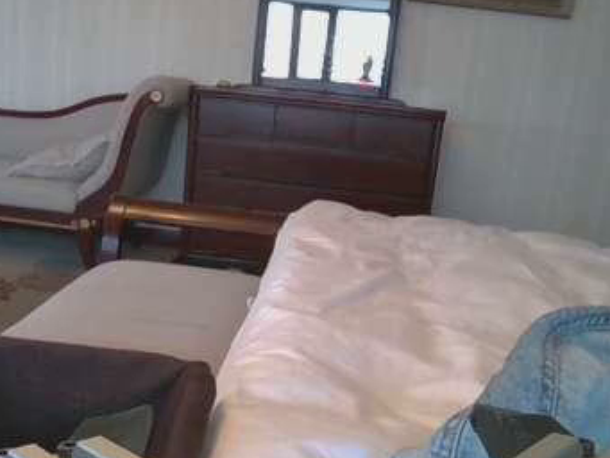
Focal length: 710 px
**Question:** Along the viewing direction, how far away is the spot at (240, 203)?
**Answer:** The spot at (240, 203) sits about 3302 mm away.

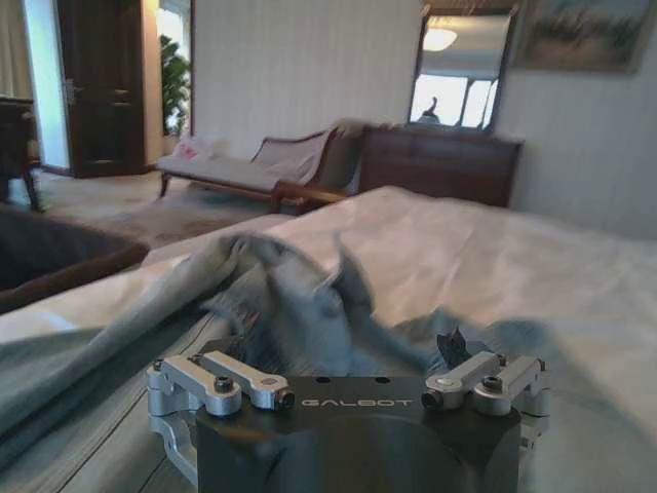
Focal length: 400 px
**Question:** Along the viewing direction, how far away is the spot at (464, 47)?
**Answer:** The spot at (464, 47) sits about 3139 mm away.

